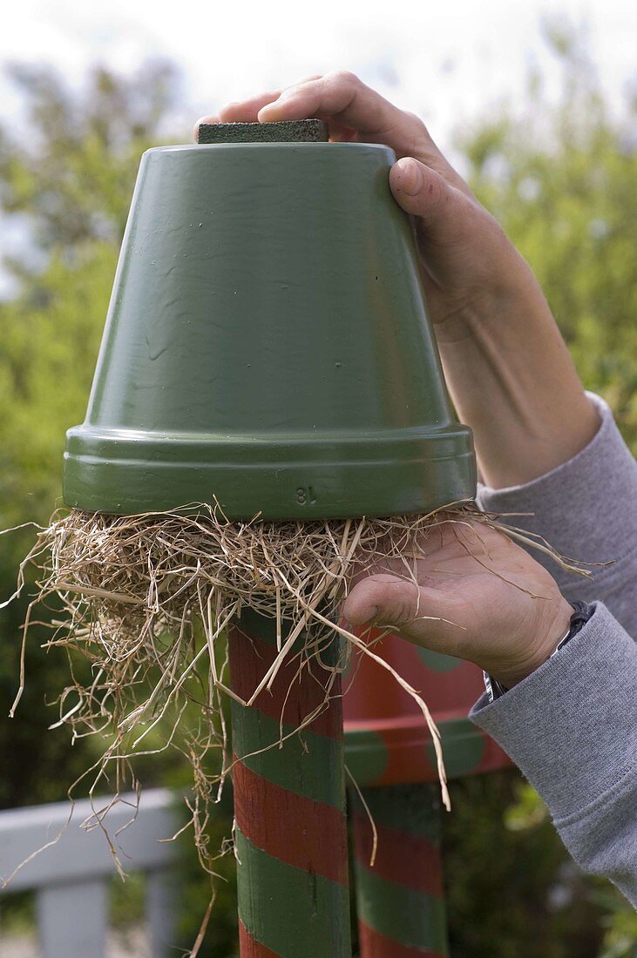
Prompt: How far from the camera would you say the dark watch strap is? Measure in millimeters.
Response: Around 642 mm.

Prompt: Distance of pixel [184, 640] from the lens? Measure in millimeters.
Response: Around 607 mm.

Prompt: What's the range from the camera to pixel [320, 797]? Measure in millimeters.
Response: Around 622 mm.

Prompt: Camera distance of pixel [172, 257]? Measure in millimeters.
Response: Around 602 mm.

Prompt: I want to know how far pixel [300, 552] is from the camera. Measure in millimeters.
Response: Around 577 mm.

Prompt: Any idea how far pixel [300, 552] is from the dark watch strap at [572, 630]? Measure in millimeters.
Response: Around 138 mm.

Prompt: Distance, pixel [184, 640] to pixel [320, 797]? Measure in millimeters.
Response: Around 88 mm.

